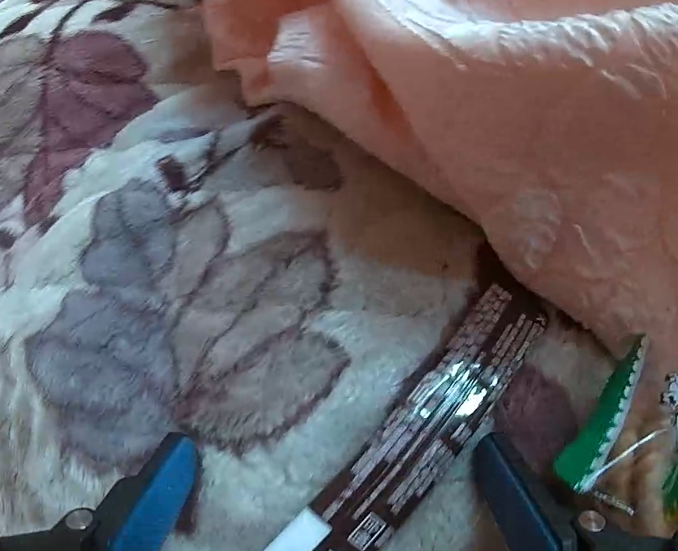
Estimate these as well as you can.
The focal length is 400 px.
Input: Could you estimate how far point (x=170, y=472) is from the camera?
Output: 8.6 cm
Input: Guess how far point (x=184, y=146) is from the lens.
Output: 16.9 cm
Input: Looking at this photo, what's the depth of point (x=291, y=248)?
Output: 14.0 cm
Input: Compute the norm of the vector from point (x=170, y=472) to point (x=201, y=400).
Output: 3.0 cm
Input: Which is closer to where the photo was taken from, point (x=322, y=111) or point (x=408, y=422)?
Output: Point (x=408, y=422)
